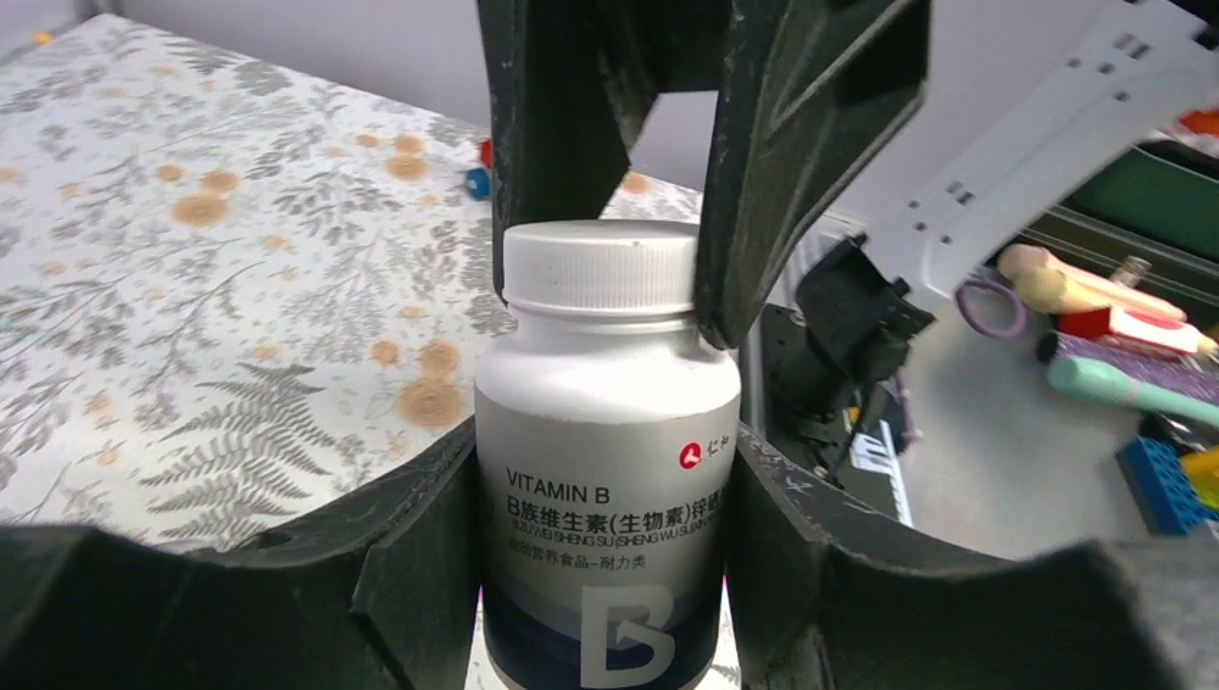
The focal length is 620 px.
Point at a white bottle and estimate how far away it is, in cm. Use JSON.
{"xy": [607, 391], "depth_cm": 9.7}
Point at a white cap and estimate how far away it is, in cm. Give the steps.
Position in the image: (585, 266)
Edges: (503, 268), (693, 268)
Size in the image = 693 - 503 = 190 px
True size ≈ 3.1 cm
Distance from the camera = focal length · true size / size in the image = 620 · 3.1 / 190 = 10.1 cm
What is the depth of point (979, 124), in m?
0.67
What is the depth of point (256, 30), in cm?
67.4
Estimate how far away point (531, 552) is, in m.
0.11
